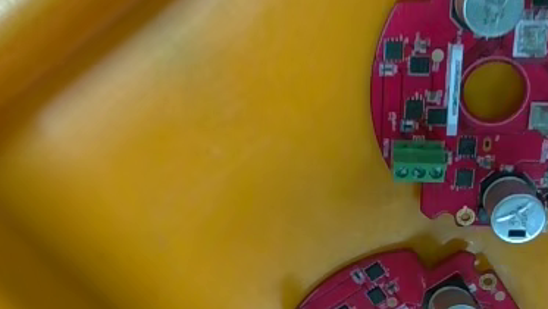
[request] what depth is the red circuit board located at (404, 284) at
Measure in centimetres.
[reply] It's 20.0 cm away.
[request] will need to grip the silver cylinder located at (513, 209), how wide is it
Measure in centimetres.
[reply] My estimate is 1.5 cm.
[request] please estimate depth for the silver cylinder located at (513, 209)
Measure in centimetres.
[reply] Close to 17.0 cm.
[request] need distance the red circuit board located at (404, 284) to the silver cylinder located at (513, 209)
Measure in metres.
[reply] Just about 0.050 m.
